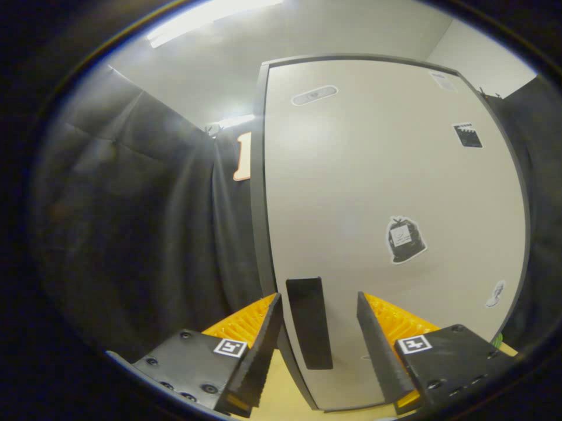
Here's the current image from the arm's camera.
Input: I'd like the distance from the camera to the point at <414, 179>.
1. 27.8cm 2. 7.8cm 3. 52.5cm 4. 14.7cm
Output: 4.
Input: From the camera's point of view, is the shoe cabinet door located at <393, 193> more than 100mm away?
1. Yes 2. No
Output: 1.
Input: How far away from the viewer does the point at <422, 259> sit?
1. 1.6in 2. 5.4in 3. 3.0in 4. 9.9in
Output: 2.
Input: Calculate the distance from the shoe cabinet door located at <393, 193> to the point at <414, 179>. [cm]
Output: 2.8cm
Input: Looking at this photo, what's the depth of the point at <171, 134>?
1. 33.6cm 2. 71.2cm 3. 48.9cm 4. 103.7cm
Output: 2.
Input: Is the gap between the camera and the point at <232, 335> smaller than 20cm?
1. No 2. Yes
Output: 2.
